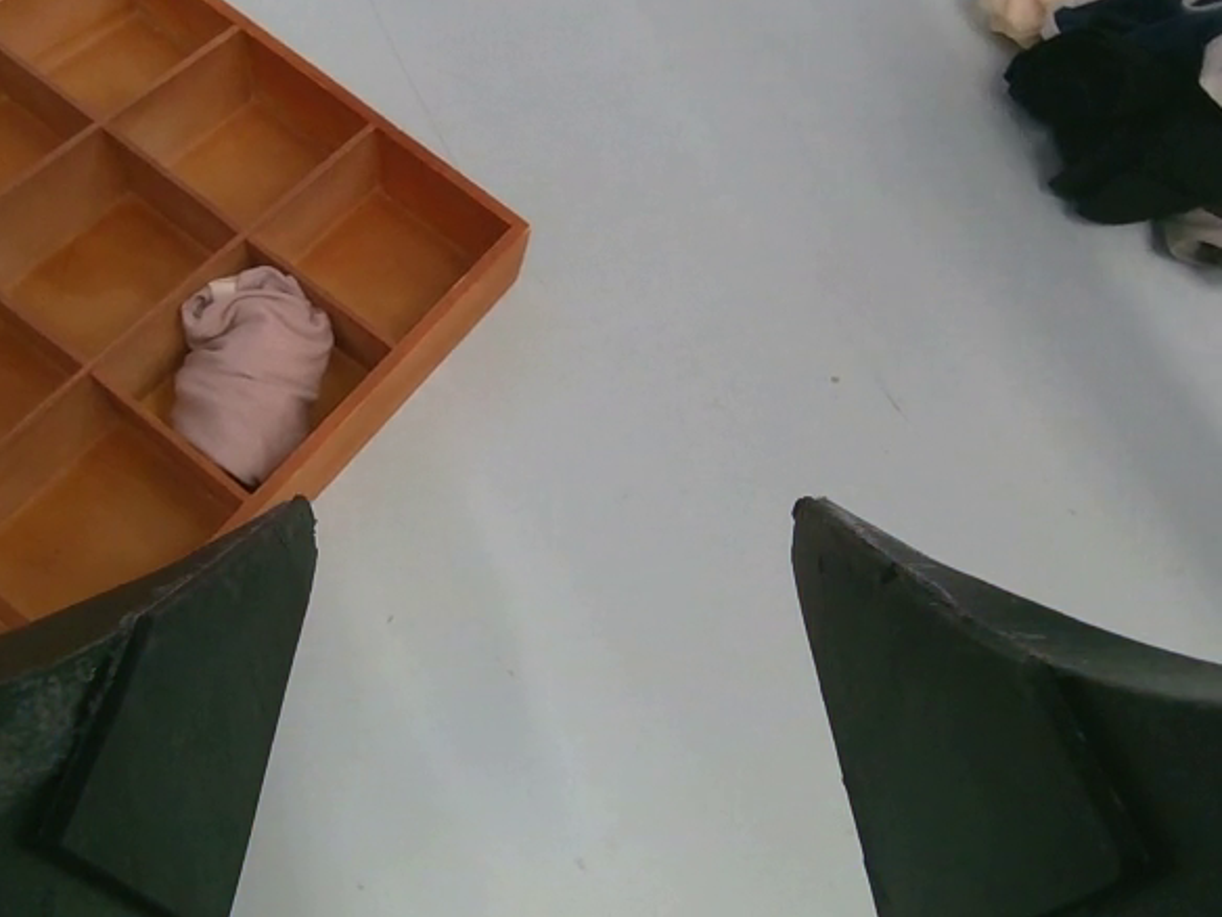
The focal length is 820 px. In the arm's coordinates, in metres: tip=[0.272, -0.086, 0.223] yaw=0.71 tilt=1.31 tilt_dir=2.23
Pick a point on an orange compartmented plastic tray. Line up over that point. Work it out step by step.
Orange compartmented plastic tray: at (103, 143)
Going straight down, the gripper lands at: (465, 673)
Gap right in the image: about -0.174 m
Gap up in the image: about 0.219 m
Image right, in the arm's axes = (cos(yaw), sin(yaw)) = (cos(0.71), sin(0.71)) = (0.758, 0.652)
Image up, in the arm's axes = (-sin(yaw), cos(yaw)) = (-0.652, 0.758)
Move = gap right * image right + gap up * image up = -0.174 * (0.758, 0.652) + 0.219 * (-0.652, 0.758) = (-0.275, 0.053) m
Target = tip + move = (0.272, -0.086) + (-0.275, 0.053) = (-0.003, -0.033) m
Length of the move = sqrt((-0.275)^2 + 0.053^2) = 0.280 m
Lined up before the move (within 0.02 m)? 0.280 >= 0.02, so no
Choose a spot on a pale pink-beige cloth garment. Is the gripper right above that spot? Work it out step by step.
Pale pink-beige cloth garment: at (262, 342)
Going straight down, the gripper lands at: (465, 673)
Gap right in the image: about -0.092 m
Gap up in the image: about 0.124 m
Image right, in the arm's axes = (cos(yaw), sin(yaw)) = (cos(0.71), sin(0.71)) = (0.758, 0.652)
Image up, in the arm's axes = (-sin(yaw), cos(yaw)) = (-0.652, 0.758)
Move = gap right * image right + gap up * image up = -0.092 * (0.758, 0.652) + 0.124 * (-0.652, 0.758) = (-0.151, 0.034) m
Target = tip + move = (0.272, -0.086) + (-0.151, 0.034) = (0.121, -0.052) m
Length of the move = sqrt((-0.151)^2 + 0.034^2) = 0.155 m
Lined up (within 0.02 m)? 0.155 >= 0.02, so no
